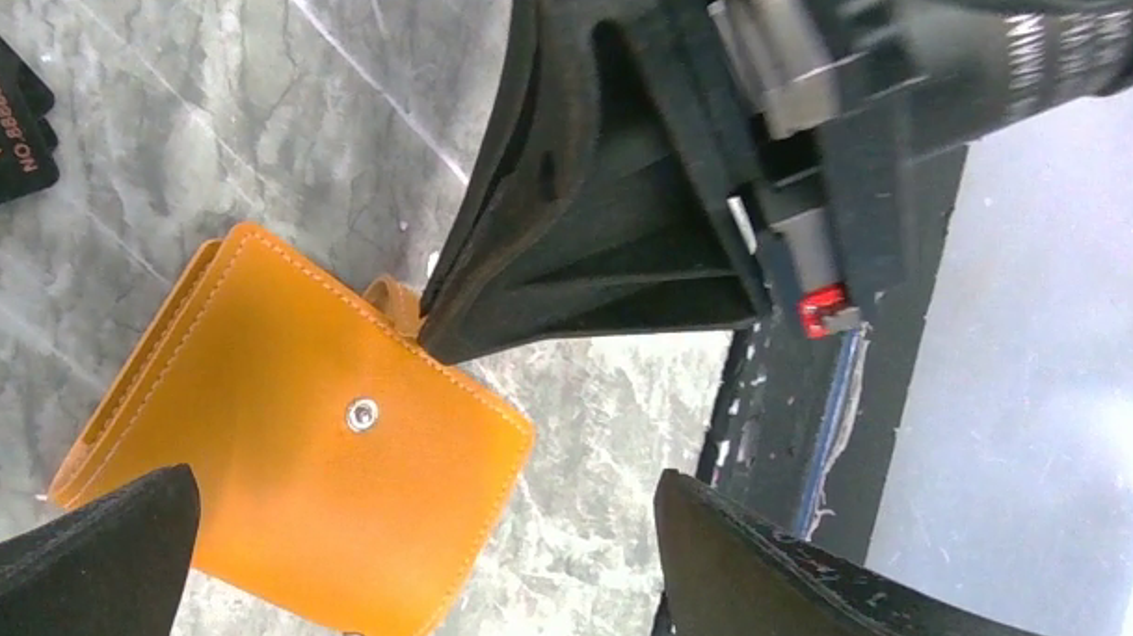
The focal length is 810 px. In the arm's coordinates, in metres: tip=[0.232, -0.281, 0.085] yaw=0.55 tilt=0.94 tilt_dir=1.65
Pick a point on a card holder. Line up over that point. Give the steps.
Card holder: pixel (350, 445)
Where the gripper would land: (312, 448)
Error right in the picture ≈ 0.010 m
Error up in the picture ≈ 0.001 m
Picture right, in the arm's axes = (cos(yaw), sin(yaw)) = (cos(0.55), sin(0.55)) = (0.853, 0.523)
Picture up, in the arm's axes = (-sin(yaw), cos(yaw)) = (-0.523, 0.853)
Move = error right × picture right + error up × picture up = 0.010 × (0.853, 0.523) + 0.001 × (-0.523, 0.853) = (0.008, 0.006) m
Goal = tip + move = (0.232, -0.281) + (0.008, 0.006) = (0.240, -0.275) m
Distance to move = √(0.008² + 0.006²) = 0.010 m
Lined up to begin with (within 0.02 m)? 0.010 < 0.02, so yes
